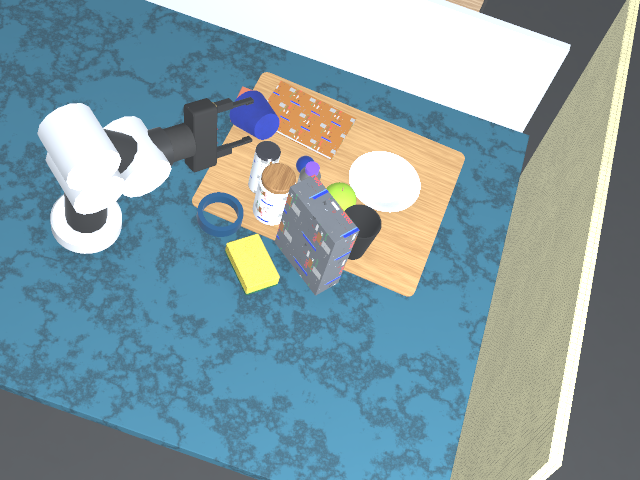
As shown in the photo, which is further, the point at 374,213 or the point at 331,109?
the point at 331,109

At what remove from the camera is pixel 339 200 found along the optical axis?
2.223 metres

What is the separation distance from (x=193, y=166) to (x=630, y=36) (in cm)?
90.5

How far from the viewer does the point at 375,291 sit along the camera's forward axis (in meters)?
2.198

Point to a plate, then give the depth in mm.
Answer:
[384, 181], 2343 mm

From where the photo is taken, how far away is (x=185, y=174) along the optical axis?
89.12 inches

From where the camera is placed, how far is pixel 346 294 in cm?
218.2

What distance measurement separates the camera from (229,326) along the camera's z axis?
2.094 meters

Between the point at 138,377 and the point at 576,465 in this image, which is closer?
the point at 138,377

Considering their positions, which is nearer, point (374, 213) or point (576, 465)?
point (374, 213)

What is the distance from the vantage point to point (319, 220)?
2.004 m

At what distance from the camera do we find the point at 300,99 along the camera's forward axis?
2.414 m

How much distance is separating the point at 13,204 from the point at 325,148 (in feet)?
2.259

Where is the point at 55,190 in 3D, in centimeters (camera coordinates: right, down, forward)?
(-55.3, -10.4, 218.4)

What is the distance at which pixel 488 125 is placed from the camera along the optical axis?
8.178 ft

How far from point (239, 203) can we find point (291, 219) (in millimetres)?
173

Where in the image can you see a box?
[315, 234]

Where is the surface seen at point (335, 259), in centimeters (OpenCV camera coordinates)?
(3.1, 3.8, 206.0)

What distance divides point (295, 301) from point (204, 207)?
285 millimetres
